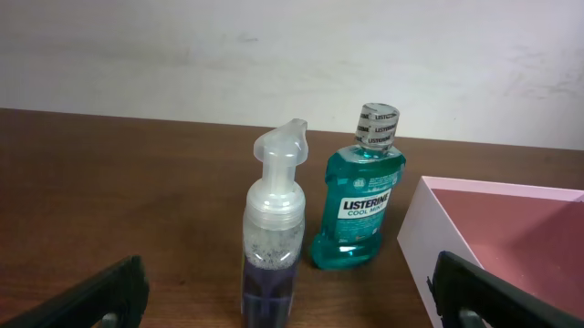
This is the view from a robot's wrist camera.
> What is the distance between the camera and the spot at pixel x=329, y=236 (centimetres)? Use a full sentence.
The estimated depth of the spot at pixel x=329, y=236 from the camera is 29.7 centimetres.
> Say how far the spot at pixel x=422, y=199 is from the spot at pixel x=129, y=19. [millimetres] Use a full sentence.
The spot at pixel x=422, y=199 and the spot at pixel x=129, y=19 are 549 millimetres apart.
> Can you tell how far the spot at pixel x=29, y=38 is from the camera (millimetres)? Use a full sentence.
Relative to the camera, the spot at pixel x=29, y=38 sits at a depth of 517 millimetres.
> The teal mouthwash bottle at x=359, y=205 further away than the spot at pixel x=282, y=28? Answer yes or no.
No.
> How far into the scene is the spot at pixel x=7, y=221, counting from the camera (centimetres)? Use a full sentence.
The range from the camera to the spot at pixel x=7, y=221 is 32.8 centimetres.
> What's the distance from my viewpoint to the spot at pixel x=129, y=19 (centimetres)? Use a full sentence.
Measured from the camera, the spot at pixel x=129, y=19 is 51.1 centimetres away.
